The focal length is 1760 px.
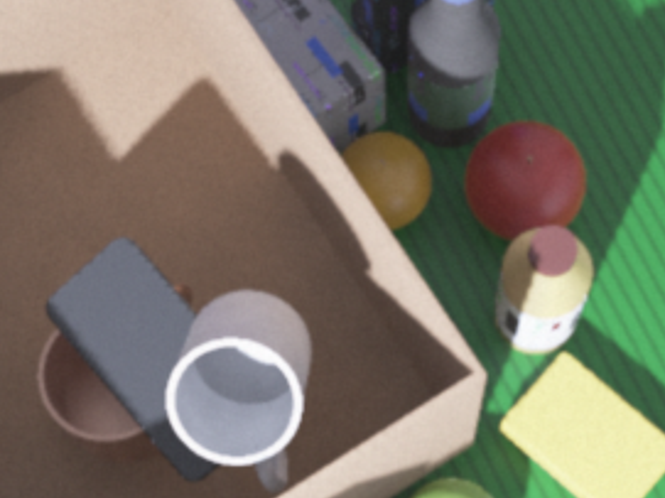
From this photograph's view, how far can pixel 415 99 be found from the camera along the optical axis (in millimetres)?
1218

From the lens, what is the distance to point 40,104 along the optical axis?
129.2 centimetres

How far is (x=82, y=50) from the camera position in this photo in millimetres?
1296

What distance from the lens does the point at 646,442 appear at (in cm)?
117.6

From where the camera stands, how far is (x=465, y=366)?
3.352 ft

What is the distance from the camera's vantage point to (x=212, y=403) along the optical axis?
109.3cm

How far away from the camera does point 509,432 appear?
119.1 centimetres

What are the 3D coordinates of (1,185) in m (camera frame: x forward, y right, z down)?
(1.275, -0.237, -0.045)

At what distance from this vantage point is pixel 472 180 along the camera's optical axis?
1206 mm

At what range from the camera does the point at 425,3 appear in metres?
1.127
